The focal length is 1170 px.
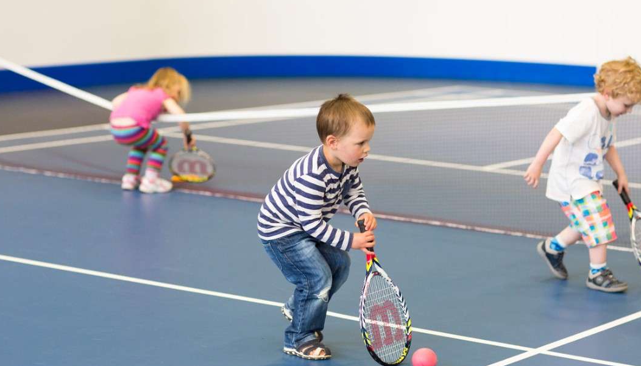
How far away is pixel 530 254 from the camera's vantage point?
6.66 metres

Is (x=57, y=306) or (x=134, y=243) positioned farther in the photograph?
(x=134, y=243)

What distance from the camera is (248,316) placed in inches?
214

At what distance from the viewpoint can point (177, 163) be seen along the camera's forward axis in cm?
853

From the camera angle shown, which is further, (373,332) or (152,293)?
(152,293)

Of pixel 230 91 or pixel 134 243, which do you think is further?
pixel 230 91

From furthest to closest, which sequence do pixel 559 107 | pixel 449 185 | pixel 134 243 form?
pixel 559 107 → pixel 449 185 → pixel 134 243

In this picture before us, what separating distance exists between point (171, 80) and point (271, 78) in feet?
24.3

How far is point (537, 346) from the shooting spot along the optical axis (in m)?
5.01

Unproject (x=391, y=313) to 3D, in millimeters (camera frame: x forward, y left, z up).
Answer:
(4790, -292, -538)

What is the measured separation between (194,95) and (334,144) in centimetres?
970

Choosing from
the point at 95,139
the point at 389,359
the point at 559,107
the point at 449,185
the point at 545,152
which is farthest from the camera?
the point at 559,107

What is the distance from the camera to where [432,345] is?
504 cm

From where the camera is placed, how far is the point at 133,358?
4811 millimetres

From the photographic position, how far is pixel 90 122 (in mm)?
11906

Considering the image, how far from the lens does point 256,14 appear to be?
52.5ft

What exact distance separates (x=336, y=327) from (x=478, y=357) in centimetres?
73

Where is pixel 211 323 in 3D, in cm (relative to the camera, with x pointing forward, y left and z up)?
(532, 49, -64)

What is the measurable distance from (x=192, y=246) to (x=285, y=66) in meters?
9.64

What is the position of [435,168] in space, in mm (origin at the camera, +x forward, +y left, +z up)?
(9436, -930, 118)

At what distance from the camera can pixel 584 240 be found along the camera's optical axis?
597 cm

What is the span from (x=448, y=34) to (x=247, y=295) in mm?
10705

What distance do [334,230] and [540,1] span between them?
11267 millimetres
